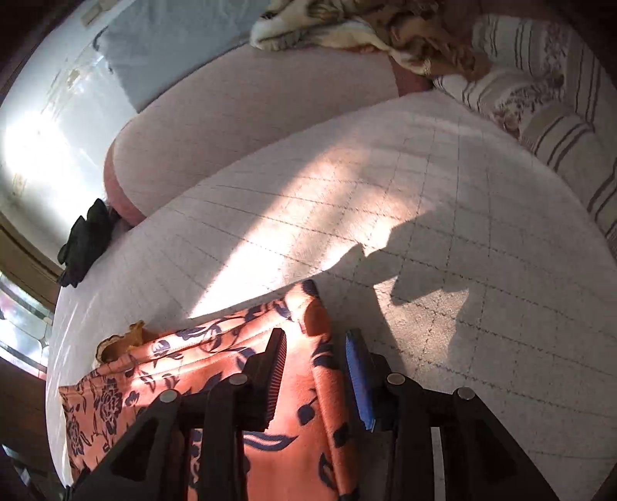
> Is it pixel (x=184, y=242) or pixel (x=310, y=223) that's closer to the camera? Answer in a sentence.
Looking at pixel (x=184, y=242) and pixel (x=310, y=223), what sits nearer the lens is pixel (x=310, y=223).
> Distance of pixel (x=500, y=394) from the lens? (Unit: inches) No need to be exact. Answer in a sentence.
From where the picture was taken, pixel (x=500, y=394) is about 4 in away.
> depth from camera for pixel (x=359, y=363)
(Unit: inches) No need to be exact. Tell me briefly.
Looking through the camera, pixel (x=359, y=363) is about 4 in away.
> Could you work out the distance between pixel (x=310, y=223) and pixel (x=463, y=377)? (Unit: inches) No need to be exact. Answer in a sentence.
The actual distance between pixel (x=310, y=223) and pixel (x=463, y=377) is close to 7 in.
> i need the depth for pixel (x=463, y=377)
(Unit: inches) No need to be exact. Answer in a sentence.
The distance between the camera and pixel (x=463, y=377) comes out to 5 in.
